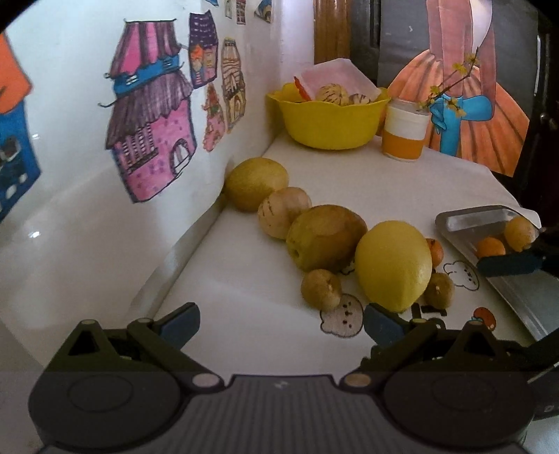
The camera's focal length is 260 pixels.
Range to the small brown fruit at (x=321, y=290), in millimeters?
166
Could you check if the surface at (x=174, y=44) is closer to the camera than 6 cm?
No.
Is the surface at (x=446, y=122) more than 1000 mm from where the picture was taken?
No.
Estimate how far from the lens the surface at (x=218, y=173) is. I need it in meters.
0.227
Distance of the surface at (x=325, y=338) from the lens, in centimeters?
16.0
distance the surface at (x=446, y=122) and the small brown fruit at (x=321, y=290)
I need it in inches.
31.0
